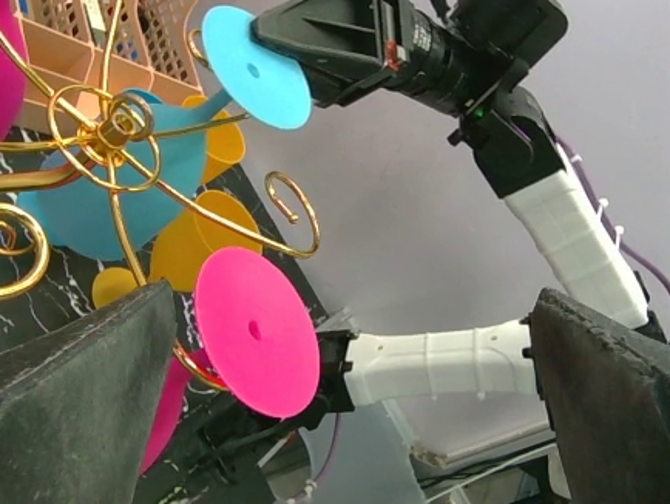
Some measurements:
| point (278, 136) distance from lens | 95.6 centimeters |
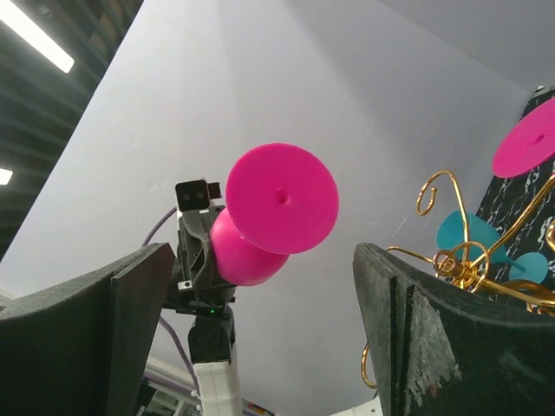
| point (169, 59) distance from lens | 79.5 centimeters |
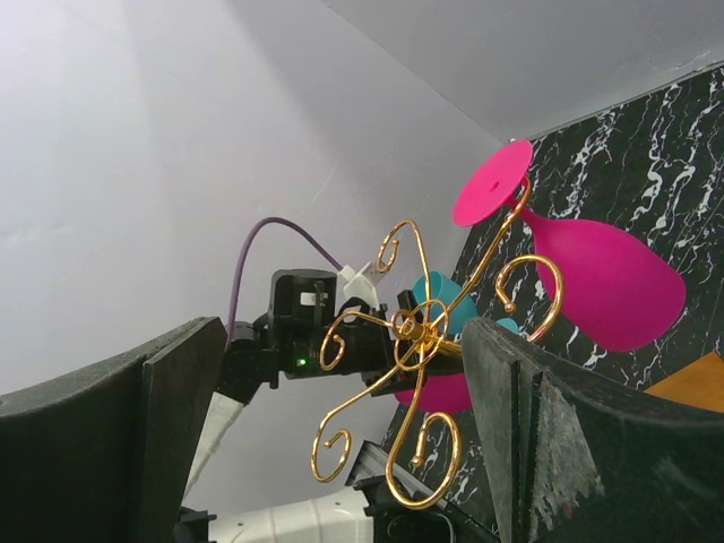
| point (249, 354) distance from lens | 44.9 centimeters |
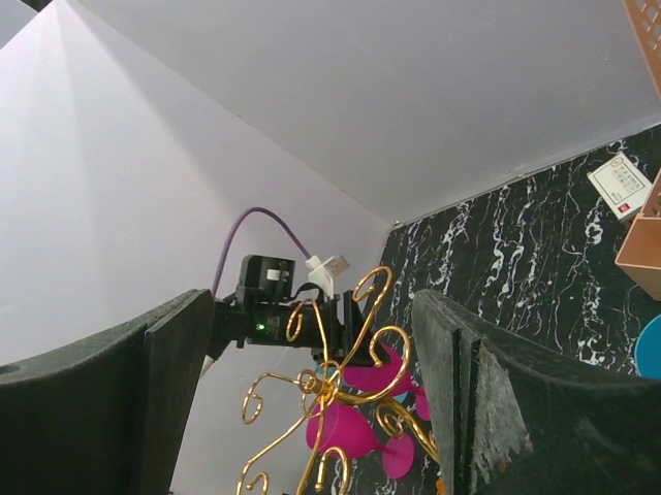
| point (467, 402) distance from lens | 9.2 centimeters |
